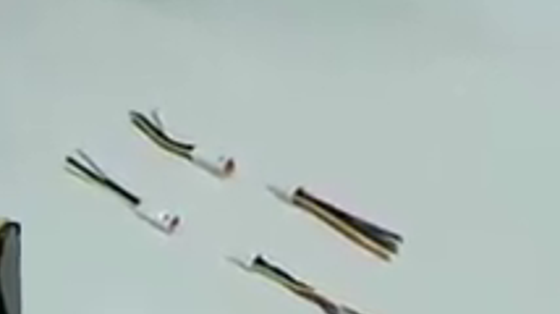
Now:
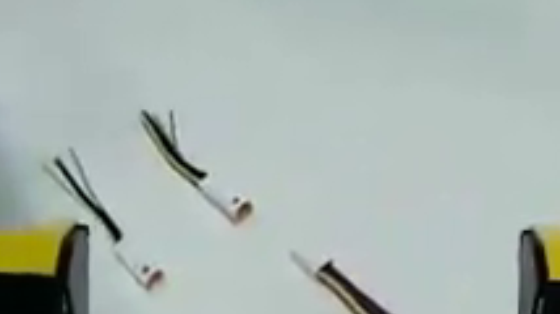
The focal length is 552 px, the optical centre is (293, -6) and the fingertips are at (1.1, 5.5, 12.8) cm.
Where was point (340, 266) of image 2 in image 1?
[307, 190]
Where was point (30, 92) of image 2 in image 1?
[30, 108]
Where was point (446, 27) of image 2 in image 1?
[357, 24]
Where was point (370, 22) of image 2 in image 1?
[295, 27]
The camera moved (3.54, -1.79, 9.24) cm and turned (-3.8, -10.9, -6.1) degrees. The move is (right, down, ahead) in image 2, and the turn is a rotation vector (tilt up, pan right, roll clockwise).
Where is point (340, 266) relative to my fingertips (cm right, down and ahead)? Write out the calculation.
Same point in image 1: (307, 190)
Lens distortion: too large to triangulate
Depth ≈ 21.2 cm
Right of the camera ≈ 2.0 cm
Down from the camera ≈ 11.5 cm
Offset = (right, down, depth) - fingertips = (2.0, 11.5, 21.2) - (1.1, 5.5, 12.8) = (0.9, 6.0, 8.4) cm
Between the fingers? no
